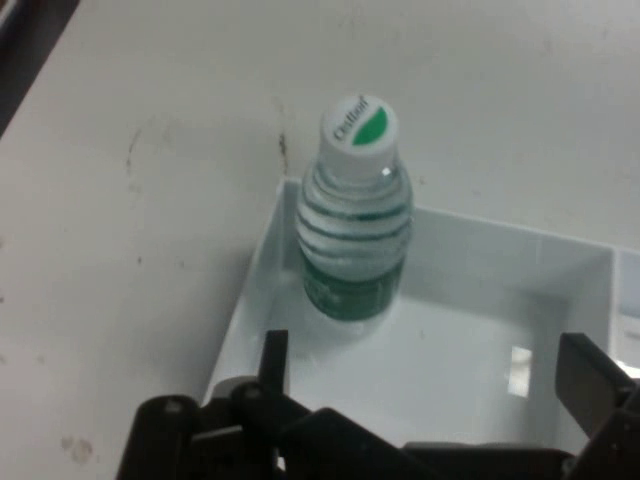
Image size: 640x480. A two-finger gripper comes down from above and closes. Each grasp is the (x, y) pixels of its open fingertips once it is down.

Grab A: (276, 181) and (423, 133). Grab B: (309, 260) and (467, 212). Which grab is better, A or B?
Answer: A

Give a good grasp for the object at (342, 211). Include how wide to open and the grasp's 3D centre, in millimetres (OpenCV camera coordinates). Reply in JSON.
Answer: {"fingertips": [[290, 152], [421, 188]], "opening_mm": 60, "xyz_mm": [15, -30, 264]}

